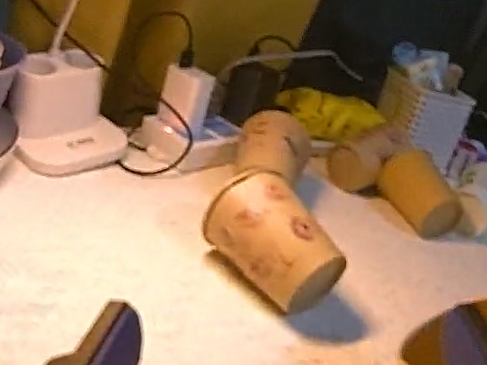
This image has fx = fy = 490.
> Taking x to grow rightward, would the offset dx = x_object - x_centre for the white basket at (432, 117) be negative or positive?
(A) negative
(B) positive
B
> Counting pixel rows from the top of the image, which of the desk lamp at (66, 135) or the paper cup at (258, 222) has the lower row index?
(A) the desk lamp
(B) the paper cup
A
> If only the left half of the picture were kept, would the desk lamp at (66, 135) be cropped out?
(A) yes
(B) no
B
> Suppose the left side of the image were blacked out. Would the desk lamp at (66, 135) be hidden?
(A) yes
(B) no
A
